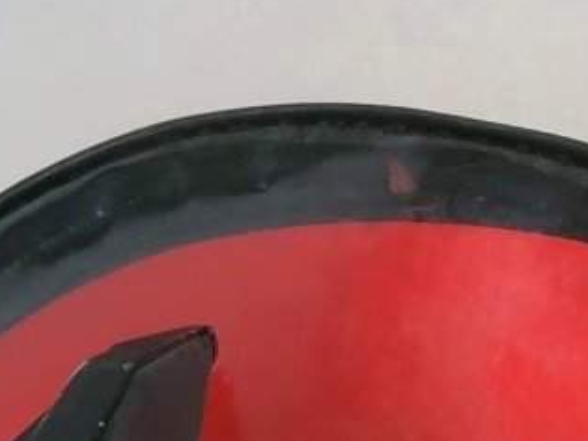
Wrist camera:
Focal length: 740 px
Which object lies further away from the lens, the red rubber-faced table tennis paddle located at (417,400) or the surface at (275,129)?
surface at (275,129)
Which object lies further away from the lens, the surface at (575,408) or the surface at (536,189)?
surface at (536,189)
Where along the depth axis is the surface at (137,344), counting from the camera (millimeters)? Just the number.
96
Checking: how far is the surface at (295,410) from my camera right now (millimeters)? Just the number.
103
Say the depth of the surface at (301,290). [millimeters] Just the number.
115
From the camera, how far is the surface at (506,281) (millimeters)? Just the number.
110
